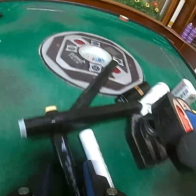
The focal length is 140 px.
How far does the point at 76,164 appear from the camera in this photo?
0.12 metres

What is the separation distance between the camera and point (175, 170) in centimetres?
15.8

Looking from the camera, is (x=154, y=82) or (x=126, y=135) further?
(x=154, y=82)

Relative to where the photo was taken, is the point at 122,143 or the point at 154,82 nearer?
the point at 122,143

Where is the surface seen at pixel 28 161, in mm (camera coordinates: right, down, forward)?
(-61, 55, 107)

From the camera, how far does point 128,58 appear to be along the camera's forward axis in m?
0.29

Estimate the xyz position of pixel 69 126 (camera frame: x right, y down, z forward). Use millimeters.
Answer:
(-26, 26, 125)

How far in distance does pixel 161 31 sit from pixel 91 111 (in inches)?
56.70

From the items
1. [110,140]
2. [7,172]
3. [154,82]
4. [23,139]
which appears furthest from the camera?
[154,82]

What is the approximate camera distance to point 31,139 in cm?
12.1

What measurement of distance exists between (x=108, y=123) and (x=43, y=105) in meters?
0.08

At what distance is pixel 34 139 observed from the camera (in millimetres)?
122

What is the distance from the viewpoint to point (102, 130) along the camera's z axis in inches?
6.14

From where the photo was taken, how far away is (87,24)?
14.21 inches

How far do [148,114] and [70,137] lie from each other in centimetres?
9.4

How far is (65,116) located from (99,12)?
1.732 feet

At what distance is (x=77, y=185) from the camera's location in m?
0.10

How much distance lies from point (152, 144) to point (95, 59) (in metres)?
0.16

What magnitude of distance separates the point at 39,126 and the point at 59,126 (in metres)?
0.02

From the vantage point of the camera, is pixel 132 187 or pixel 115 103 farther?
pixel 115 103

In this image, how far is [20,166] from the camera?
10.1cm

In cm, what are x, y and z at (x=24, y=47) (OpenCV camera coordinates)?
(-11.8, -9.3, 21.3)

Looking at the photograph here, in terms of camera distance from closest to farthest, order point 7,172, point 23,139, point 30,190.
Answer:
point 30,190, point 7,172, point 23,139
